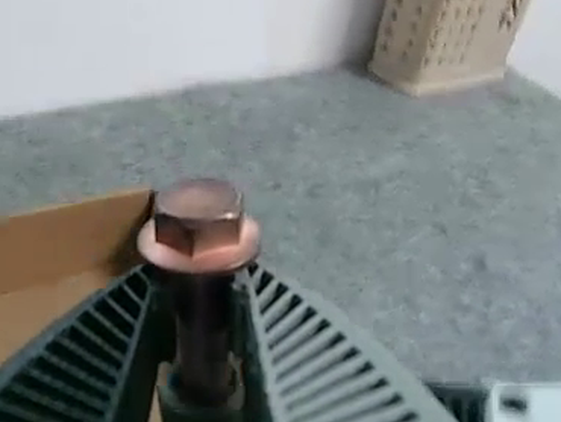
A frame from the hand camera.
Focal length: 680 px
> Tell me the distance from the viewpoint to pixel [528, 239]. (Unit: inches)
18.9 inches
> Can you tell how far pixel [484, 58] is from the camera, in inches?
27.0 inches
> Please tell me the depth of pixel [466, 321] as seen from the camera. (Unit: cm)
40.2 centimetres
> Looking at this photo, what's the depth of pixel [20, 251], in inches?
12.9 inches
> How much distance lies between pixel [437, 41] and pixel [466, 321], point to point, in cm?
30.0 centimetres
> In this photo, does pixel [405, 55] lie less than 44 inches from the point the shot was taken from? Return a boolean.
true
